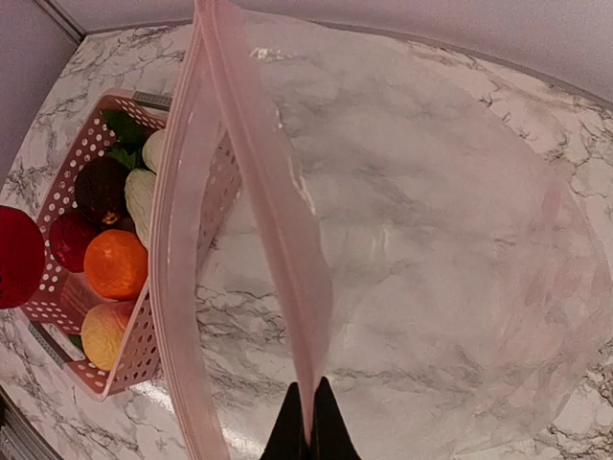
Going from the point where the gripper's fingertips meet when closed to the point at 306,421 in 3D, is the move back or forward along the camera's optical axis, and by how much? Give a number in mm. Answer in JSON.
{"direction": "back", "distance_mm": 18}

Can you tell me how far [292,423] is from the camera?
7.2 cm

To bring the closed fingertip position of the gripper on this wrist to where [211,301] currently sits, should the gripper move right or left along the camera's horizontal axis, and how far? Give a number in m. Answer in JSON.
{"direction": "left", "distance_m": 0.090}

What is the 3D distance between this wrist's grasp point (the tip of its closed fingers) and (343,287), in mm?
211

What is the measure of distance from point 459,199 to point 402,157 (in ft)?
0.235

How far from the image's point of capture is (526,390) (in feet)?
0.771

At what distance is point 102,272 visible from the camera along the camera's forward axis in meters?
0.296

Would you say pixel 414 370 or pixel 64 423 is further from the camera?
pixel 64 423

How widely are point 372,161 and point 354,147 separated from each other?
0.024 metres

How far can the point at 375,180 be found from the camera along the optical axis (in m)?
0.321

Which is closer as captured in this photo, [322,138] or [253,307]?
[253,307]

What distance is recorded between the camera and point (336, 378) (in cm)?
28.0

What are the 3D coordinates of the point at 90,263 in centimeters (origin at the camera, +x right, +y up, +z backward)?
(-21.9, -3.7, -30.0)

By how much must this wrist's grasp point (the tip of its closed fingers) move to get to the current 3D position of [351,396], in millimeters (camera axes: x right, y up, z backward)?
(47, -102, -179)

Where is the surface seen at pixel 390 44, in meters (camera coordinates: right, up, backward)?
(0.116, 0.230, -0.363)

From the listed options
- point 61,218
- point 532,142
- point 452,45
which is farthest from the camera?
point 452,45

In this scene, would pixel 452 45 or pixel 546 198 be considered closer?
pixel 546 198

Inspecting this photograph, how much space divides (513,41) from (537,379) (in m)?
0.384

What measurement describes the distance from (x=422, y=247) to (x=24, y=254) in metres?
0.328

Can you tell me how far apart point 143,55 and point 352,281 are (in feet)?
1.610

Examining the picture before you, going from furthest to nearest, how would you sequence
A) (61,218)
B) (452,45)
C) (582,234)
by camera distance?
(452,45)
(61,218)
(582,234)

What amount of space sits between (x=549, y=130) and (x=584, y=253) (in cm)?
14.3

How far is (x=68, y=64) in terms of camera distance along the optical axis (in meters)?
0.532

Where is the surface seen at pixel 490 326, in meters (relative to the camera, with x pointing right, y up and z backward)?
(0.177, -0.091, -0.261)

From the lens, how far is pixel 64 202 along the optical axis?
34.1 centimetres

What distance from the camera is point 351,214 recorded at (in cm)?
31.7

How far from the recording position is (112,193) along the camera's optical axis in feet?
1.067
